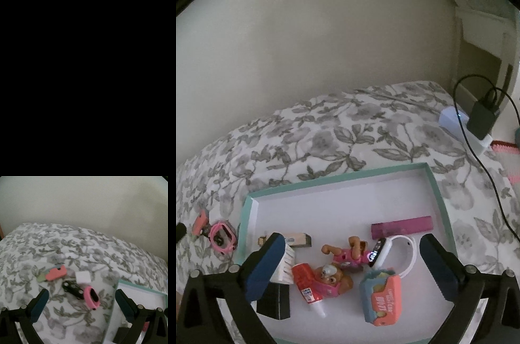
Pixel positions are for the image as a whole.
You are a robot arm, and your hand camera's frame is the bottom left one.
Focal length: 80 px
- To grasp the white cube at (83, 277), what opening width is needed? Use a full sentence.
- The breadth of the white cube at (83, 277) is about 4.1 cm.
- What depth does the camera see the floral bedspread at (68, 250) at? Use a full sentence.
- From the viewpoint of this photo, the floral bedspread at (68, 250) is 33.4 cm away.
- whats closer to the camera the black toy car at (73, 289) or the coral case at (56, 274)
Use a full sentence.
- Between the black toy car at (73, 289) and the coral case at (56, 274), the one that comes first in depth is the black toy car.
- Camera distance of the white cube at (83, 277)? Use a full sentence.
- As far as I can tell, the white cube at (83, 277) is 23.0 cm from the camera.
